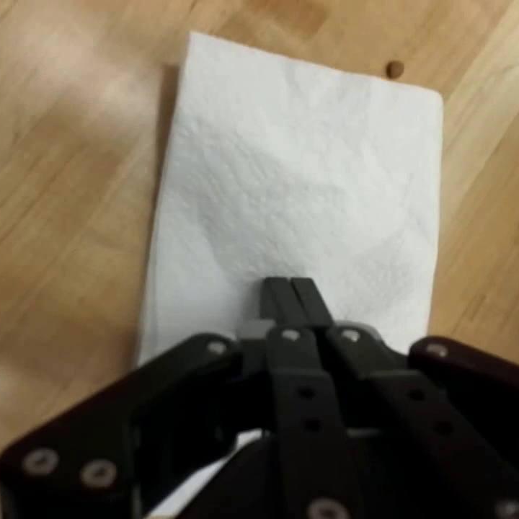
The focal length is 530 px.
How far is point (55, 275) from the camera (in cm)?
15.6
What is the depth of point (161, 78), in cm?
16.0
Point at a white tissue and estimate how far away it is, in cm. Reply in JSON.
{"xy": [300, 177], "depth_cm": 16.4}
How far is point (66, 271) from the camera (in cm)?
15.7
